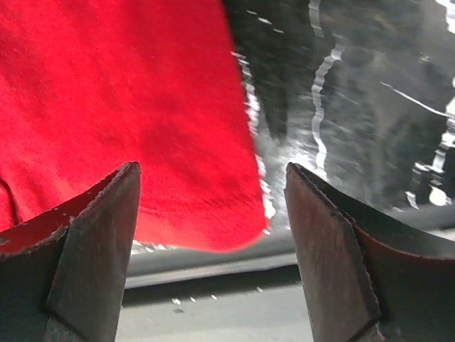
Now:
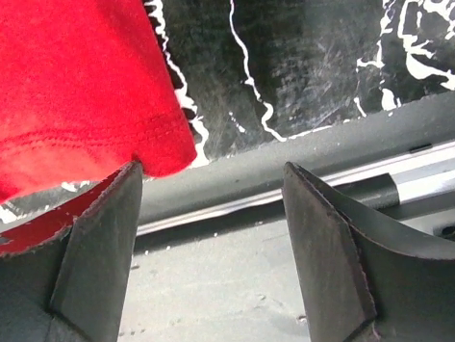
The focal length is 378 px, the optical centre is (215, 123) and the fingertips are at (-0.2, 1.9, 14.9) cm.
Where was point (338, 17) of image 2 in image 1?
[408, 130]
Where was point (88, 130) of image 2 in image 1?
[171, 203]
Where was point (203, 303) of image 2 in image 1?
out of view
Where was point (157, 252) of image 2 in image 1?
[201, 300]
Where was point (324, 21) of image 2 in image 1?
[395, 132]
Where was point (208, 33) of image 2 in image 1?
[292, 132]
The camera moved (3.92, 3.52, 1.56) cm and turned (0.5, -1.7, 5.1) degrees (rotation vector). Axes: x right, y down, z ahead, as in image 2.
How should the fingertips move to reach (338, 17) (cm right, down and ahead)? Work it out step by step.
Match in image 1: (408, 130)
Lens distortion: small
Without the rotation = (408, 130) rotated by (-0.5, 1.7, -5.1) degrees = (422, 115)
Shift in y = 115 - 17 = 98 px
Pixels from centre = 115 - 123 = -8 px
Depth = (focal length × move down - pixels from centre × move ahead) / shift = (378 × 3.52 - (-8) × 1.56) / 98 = (1330.56 - (-12.48)) / 98 = 1343.04 / 98 = 13.7 cm
Right of the camera = (x - centre x) × depth / focal length = (338 - 215) × 13.7 / 378 = 4.5 cm
Down from the camera = (y - centre y) × depth / focal length = (17 - 123) × 13.7 / 378 = -3.8 cm
Offset = (right, down, depth) - fingertips = (4.5, -3.8, 13.7) - (-0.2, 1.9, 14.9) = (4.7, -5.7, -1.2) cm
Would the fingertips close on that exact spot? no
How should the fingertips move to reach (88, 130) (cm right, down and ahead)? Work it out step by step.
Match in image 1: (171, 203)
Lens distortion: small
Without the rotation = (171, 203) rotated by (-0.5, 1.7, -5.1) degrees = (190, 209)
Shift in x = 190 - 88 = 102 px
Pixels from centre = 190 - 215 = -25 px
Depth = (focal length × move right - pixels from centre × move ahead) / shift = (378 × 3.92 - (-25) × 1.56) / 102 = (1481.76 - (-39)) / 102 = 1520.76 / 102 = 14.9 cm
Right of the camera = (x - centre x) × depth / focal length = (88 - 215) × 14.9 / 378 = -5.0 cm
Down from the camera = (y - centre y) × depth / focal length = (130 - 123) × 14.9 / 378 = 0.3 cm
Offset = (right, down, depth) - fingertips = (-5.0, 0.3, 14.9) - (-0.2, 1.9, 14.9) = (-4.8, -1.6, 0.0) cm
Would the fingertips close on that exact spot? maybe
